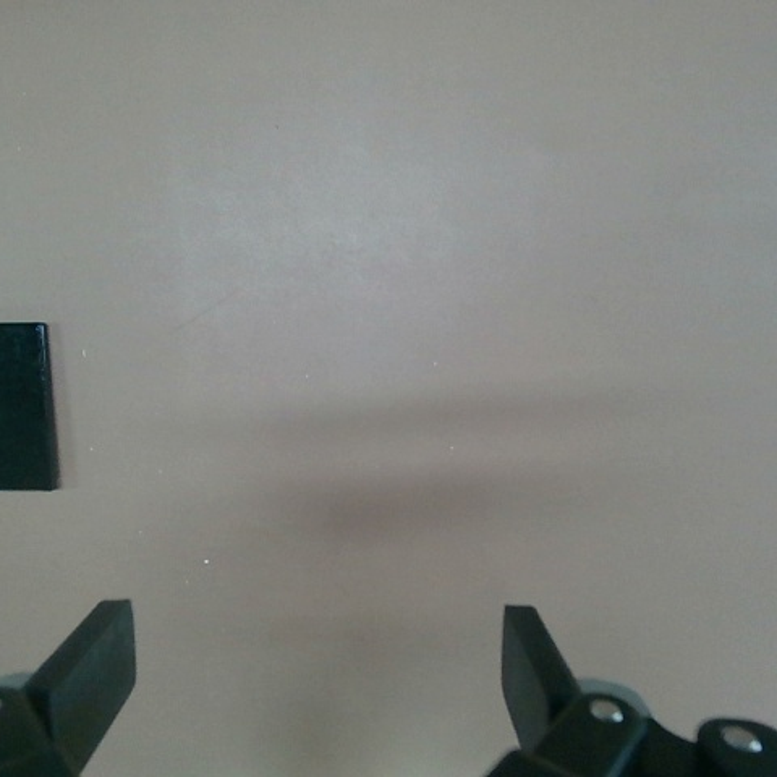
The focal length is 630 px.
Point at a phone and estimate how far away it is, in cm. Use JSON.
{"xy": [8, 355], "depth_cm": 57.3}
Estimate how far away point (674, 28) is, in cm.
53.3
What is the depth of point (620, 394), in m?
0.576
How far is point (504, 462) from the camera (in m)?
0.586
